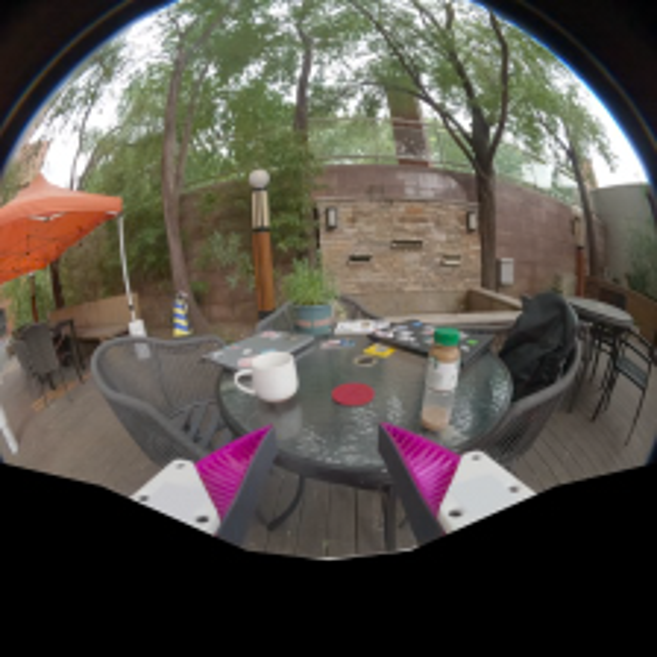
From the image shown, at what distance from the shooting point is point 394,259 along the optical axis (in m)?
3.456

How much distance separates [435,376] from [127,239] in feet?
13.928

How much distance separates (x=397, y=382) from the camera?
0.556 metres

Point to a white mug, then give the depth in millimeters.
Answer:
[268, 376], 468 millimeters

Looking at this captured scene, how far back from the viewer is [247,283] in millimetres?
2842

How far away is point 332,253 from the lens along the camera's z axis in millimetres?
3388

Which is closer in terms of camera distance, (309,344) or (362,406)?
(362,406)

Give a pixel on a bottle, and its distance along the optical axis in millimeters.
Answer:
(444,376), 354 millimeters

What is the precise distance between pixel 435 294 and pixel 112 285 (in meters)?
5.152

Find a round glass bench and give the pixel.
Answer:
(324, 441)

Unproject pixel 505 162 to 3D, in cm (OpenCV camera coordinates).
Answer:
(309.7, -286.7, 288.3)

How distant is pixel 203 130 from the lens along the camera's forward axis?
2.521 metres

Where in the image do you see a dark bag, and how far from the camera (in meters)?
(541,341), 0.605 meters

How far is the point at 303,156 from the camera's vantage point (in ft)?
8.588

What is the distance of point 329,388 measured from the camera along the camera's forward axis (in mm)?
552

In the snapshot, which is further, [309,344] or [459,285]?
[459,285]

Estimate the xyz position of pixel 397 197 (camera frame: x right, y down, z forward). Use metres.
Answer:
(0.972, -1.820, 3.208)

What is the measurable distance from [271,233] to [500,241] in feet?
11.887

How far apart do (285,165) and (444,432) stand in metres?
3.179

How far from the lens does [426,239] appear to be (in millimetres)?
3393

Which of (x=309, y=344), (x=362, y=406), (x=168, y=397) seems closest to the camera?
(x=362, y=406)
